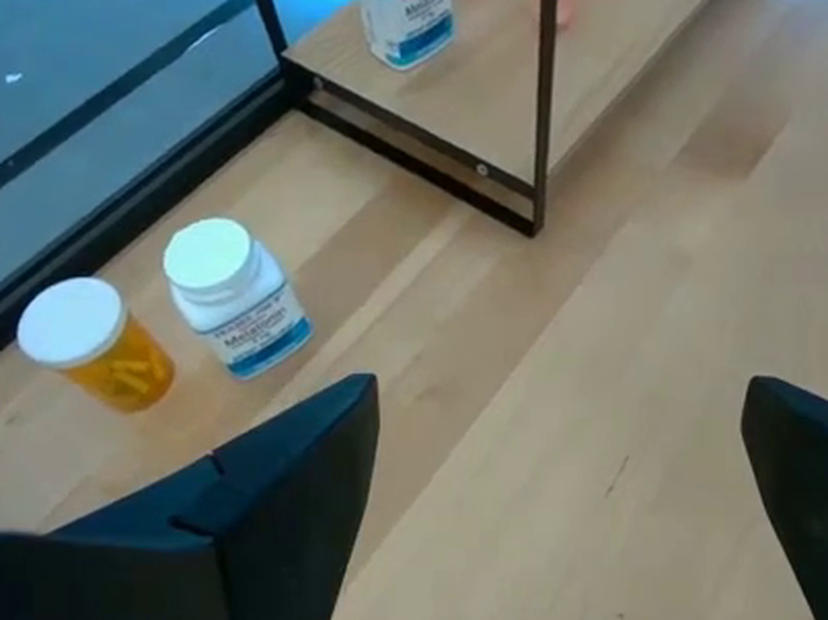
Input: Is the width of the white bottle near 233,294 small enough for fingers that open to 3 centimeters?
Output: no
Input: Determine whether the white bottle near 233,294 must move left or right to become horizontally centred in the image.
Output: right
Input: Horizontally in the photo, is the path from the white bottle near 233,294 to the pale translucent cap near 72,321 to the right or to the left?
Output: left
